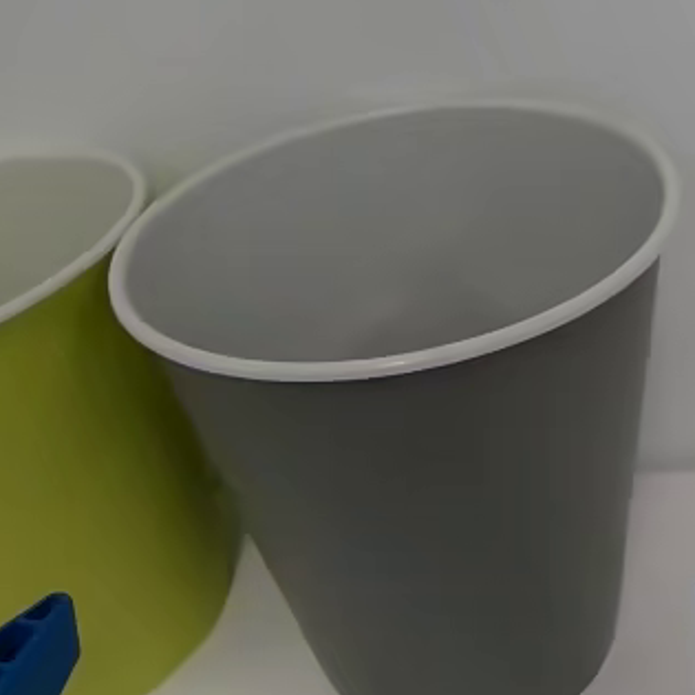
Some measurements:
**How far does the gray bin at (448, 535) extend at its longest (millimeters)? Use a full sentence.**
The true length of the gray bin at (448, 535), not its pixel size, is 263 millimeters.

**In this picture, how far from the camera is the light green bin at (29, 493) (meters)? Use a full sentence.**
The camera is separated from the light green bin at (29, 493) by 0.340 meters.

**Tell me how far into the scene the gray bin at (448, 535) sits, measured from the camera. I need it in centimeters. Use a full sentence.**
Looking through the camera, the gray bin at (448, 535) is about 29.7 centimeters away.

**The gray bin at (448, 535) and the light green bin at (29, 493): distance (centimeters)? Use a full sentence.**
From the gray bin at (448, 535) to the light green bin at (29, 493) it is 16.8 centimeters.

